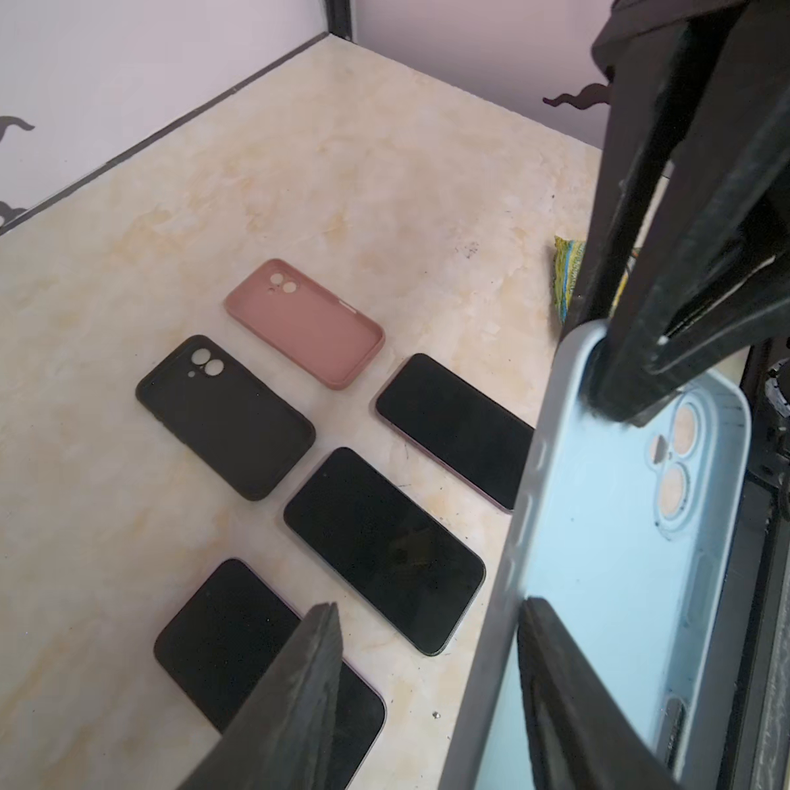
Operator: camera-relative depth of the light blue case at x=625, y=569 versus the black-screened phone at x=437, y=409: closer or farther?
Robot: Closer
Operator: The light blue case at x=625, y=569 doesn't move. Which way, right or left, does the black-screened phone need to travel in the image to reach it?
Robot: Right
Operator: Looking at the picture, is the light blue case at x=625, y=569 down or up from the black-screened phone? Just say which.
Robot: Down
